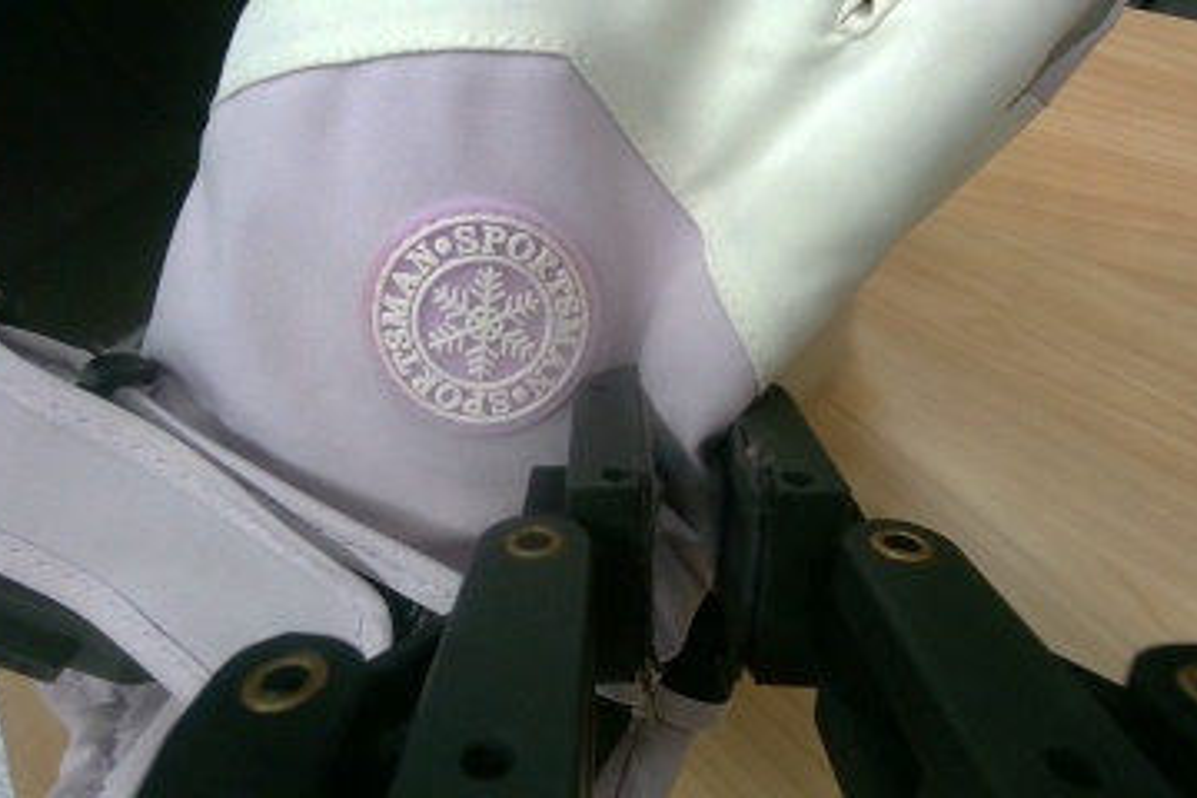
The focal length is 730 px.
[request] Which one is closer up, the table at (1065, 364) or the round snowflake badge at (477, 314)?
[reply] round snowflake badge
